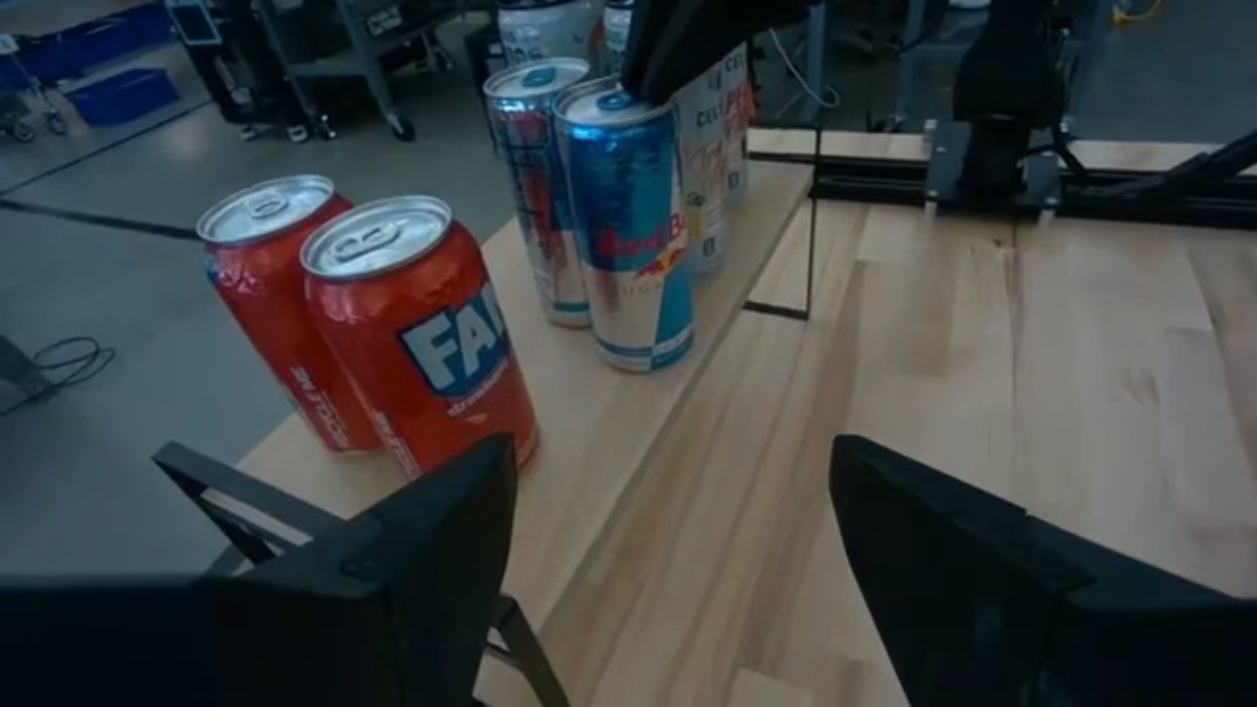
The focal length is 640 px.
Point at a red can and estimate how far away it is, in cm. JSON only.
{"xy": [256, 228], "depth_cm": 24.0}
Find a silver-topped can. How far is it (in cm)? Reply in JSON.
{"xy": [521, 89], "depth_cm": 29.2}
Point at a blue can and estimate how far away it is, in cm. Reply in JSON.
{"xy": [617, 130], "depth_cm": 24.6}
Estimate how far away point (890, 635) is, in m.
0.09
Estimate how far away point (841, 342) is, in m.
0.55
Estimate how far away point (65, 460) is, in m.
1.85
